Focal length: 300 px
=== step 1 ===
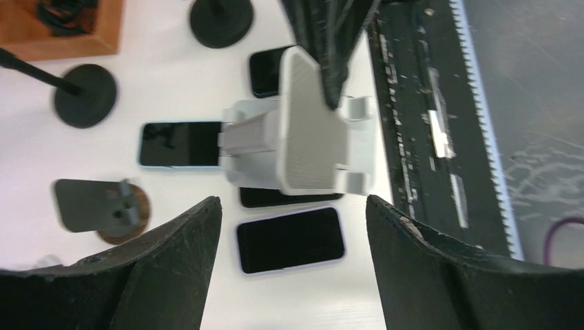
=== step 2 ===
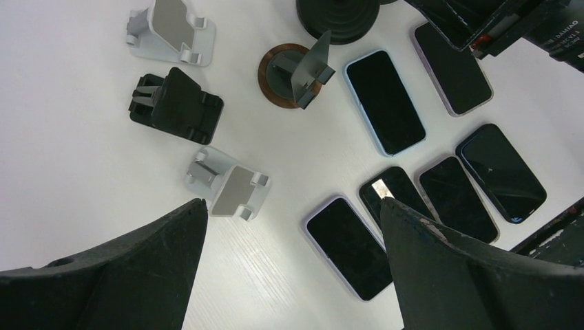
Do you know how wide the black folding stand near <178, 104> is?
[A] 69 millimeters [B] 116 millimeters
[A]
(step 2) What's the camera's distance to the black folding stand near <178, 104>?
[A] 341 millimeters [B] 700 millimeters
[A]
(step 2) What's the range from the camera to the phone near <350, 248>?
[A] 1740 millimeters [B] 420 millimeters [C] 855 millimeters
[B]
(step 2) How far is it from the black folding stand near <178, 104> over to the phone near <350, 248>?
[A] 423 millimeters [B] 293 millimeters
[B]
